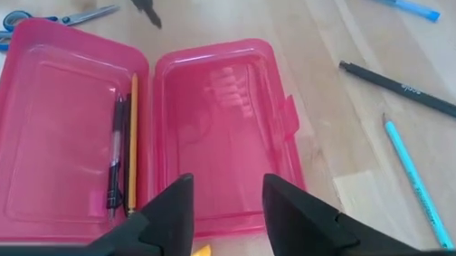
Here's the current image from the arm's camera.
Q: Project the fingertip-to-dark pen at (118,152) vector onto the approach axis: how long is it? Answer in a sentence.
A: The approach depth from the fingertips to the dark pen at (118,152) is about 19.3 cm.
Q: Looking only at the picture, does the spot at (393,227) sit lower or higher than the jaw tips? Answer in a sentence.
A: In the picture, the spot at (393,227) appears lower than the jaw tips.
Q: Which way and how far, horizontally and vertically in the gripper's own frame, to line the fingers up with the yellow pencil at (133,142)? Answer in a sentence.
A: In the gripper's frame, pointing the fingers straight at the yellow pencil at (133,142) calls for a shift of 8.2 cm to the left and 5.4 cm down.
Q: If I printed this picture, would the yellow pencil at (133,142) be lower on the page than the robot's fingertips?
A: No.
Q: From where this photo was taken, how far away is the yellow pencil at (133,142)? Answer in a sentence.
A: Seen from the camera, the yellow pencil at (133,142) lies at a depth of 31.5 cm.
